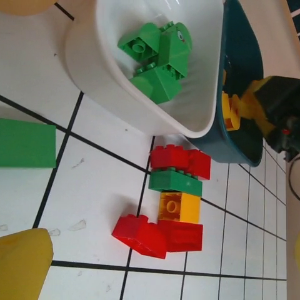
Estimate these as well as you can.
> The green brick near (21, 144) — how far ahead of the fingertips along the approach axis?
7.8 centimetres
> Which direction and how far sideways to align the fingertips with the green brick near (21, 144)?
Left 10.0 centimetres
